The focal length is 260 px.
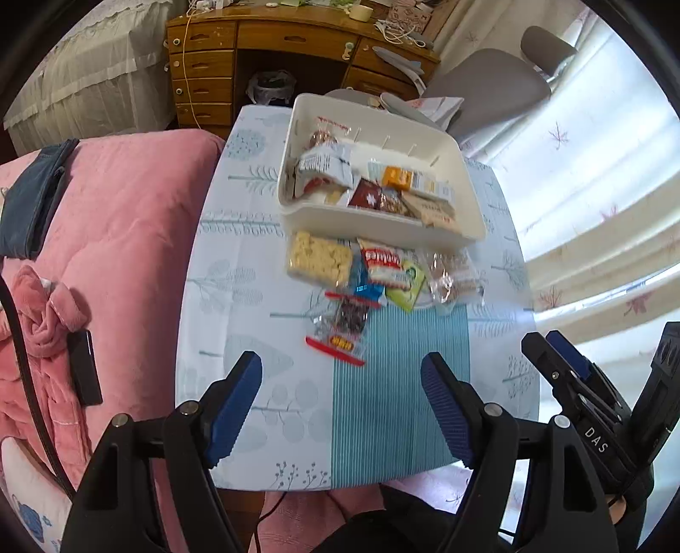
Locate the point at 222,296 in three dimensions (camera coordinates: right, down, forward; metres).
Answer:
(-0.147, 0.010, 0.310)

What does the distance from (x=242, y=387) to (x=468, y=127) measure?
2.613 ft

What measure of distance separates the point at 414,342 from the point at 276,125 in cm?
45.4

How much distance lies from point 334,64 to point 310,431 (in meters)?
1.49

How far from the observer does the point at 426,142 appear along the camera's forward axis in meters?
0.44

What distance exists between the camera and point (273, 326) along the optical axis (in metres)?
0.32

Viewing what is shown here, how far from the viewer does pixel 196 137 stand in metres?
0.51

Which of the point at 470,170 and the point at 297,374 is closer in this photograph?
the point at 297,374

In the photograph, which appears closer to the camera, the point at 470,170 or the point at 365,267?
the point at 365,267

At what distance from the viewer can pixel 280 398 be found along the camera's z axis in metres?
0.29

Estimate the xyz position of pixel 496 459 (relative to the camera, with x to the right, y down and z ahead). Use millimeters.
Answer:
(43, 47, 50)

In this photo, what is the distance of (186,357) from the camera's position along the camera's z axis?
0.28 m

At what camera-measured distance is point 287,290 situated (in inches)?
13.20

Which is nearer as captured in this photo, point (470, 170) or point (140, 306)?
point (140, 306)

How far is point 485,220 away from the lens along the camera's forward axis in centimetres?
49.7

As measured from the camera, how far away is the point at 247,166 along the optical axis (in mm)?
377

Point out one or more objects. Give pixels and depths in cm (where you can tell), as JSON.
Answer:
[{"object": "grey chair", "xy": [488, 89], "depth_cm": 50.8}, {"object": "white bin", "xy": [459, 229], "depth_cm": 31.0}, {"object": "small table", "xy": [237, 306], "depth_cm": 31.2}, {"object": "clear wrapped bar", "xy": [452, 272]}, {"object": "black phone", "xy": [85, 368]}, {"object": "red-and-white cookie pack", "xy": [384, 265], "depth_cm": 33.8}]

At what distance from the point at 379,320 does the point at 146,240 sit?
0.47 m
